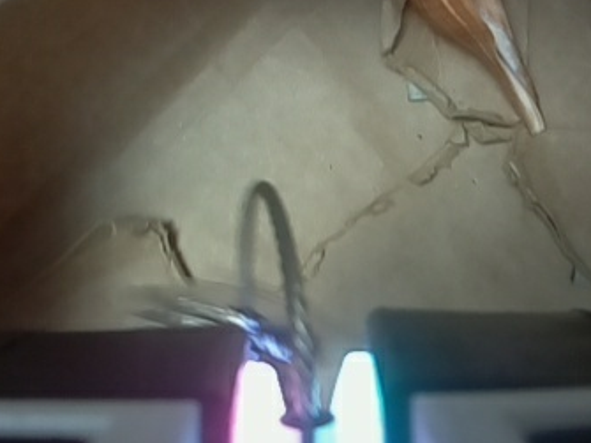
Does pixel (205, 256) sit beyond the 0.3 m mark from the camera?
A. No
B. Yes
A
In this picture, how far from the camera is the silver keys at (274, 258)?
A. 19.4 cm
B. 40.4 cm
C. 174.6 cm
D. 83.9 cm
A
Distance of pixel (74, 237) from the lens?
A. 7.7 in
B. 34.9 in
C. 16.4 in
A
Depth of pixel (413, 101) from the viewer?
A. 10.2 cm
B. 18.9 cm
B
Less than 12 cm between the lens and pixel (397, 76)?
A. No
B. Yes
A
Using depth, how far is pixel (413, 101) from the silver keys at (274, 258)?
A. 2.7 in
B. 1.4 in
A
